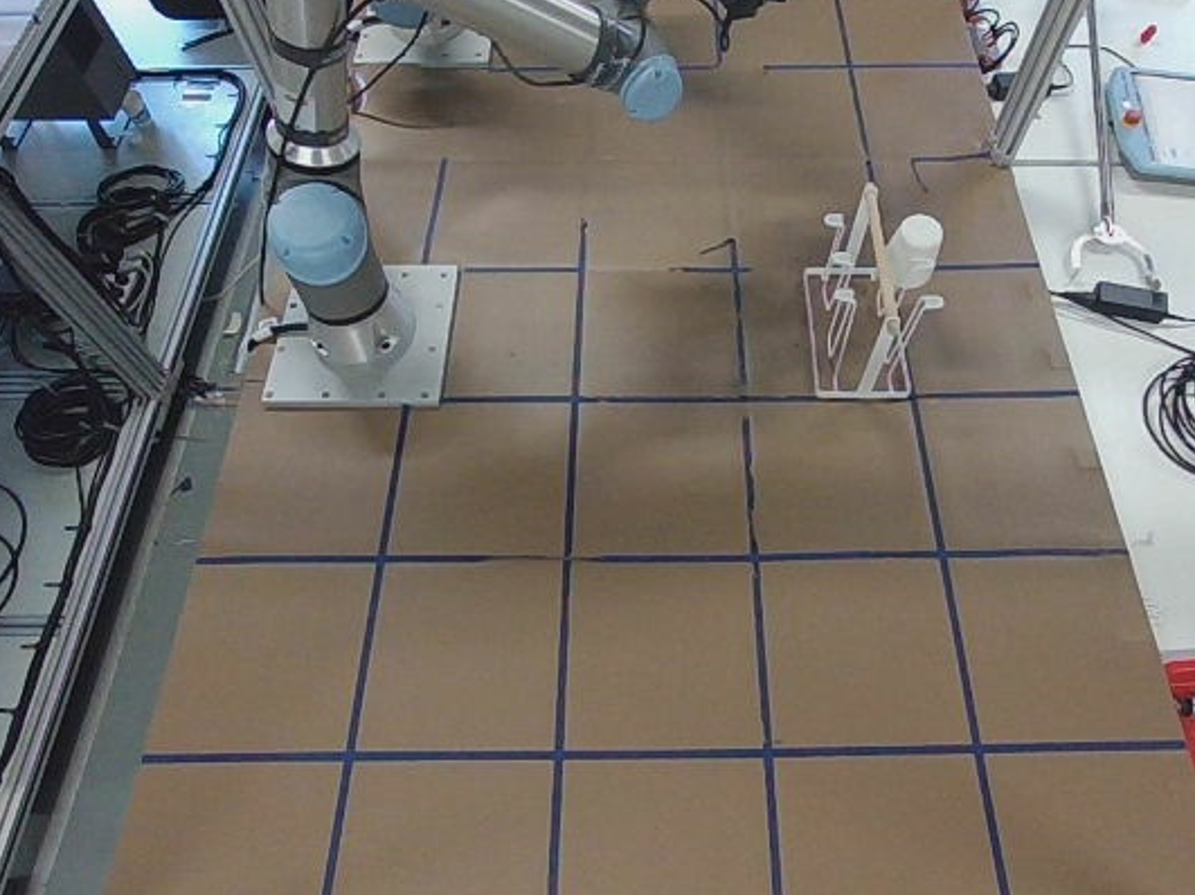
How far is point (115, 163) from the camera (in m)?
2.344
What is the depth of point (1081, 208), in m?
1.458
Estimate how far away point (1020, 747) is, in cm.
94.3
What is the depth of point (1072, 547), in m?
1.062
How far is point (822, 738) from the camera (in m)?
0.952
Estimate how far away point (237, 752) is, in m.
0.952
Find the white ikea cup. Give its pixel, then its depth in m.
(914, 250), 1.120 m
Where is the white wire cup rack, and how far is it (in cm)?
(860, 327), 123.7 cm
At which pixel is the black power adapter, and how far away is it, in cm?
(1121, 300), 133.4 cm
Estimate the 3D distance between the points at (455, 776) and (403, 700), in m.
0.111
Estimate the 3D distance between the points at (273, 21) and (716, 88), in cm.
80.4
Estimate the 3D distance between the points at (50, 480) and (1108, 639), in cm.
209.4
